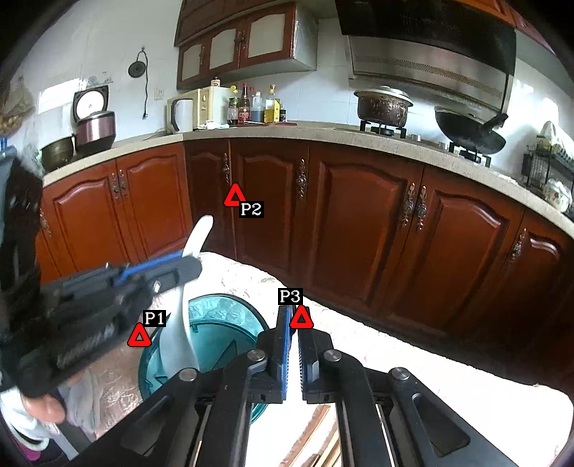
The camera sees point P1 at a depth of 278 mm.
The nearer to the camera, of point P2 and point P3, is point P3.
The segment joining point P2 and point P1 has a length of 856 mm.
